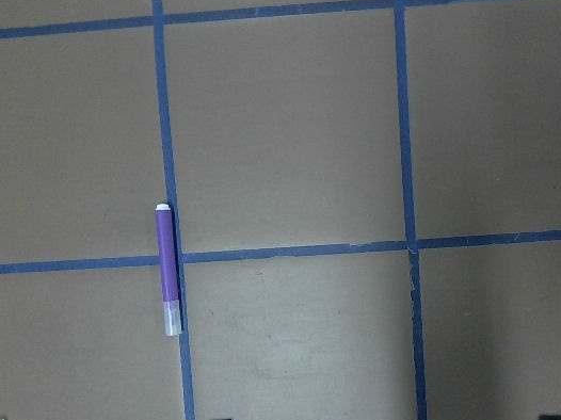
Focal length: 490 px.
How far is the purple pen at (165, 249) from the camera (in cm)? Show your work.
Actual size ≈ 13.5 cm
Endpoints: (162, 203), (173, 335)
Size in pixels = √((173 - 162)² + (335 - 203)²) = 132 px
Distance = focal length × actual size / size in pixels = 490 × 13.5 / 132 = 50.1 cm
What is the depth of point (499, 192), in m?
0.50
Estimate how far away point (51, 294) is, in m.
0.51
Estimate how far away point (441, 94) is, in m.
0.49
